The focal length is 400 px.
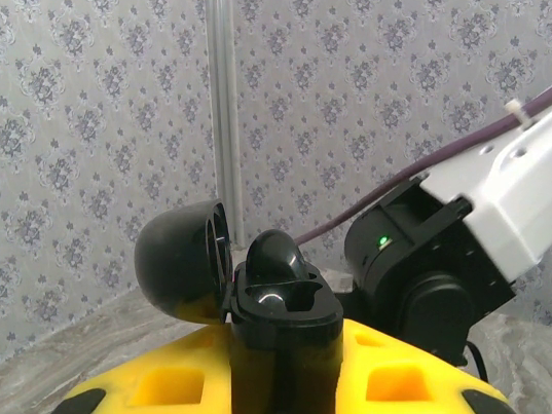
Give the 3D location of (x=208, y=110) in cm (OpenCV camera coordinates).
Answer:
(-14.5, -20.6, 85.6)

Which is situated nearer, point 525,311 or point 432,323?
point 432,323

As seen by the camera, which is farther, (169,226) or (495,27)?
(495,27)

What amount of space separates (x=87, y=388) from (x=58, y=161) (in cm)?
61.7

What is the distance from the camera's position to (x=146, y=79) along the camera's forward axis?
2.321ft

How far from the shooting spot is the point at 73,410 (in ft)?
0.190

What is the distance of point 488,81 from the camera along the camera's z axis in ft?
2.000

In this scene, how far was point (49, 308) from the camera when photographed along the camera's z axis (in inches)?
24.42

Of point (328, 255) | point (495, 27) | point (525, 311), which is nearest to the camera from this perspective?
point (495, 27)

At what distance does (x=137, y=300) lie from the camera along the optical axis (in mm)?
689

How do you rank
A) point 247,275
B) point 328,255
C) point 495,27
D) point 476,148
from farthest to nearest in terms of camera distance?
point 328,255 > point 495,27 > point 476,148 > point 247,275

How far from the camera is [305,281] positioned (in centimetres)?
8.1

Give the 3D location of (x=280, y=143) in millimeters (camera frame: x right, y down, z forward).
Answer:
(9, -133, 840)

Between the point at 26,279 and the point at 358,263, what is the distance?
546mm

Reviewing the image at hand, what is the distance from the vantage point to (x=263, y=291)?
77 millimetres

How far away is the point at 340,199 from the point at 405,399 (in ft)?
2.432

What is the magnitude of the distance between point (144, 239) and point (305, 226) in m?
0.797

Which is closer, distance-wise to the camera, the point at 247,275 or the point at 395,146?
the point at 247,275

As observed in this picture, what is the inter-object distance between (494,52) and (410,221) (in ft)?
1.697

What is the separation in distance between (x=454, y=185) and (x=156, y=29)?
663 mm

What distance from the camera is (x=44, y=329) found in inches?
24.29

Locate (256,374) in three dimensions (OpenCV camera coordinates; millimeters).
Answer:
(-3, 27, 66)

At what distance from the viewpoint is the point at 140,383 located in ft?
0.210
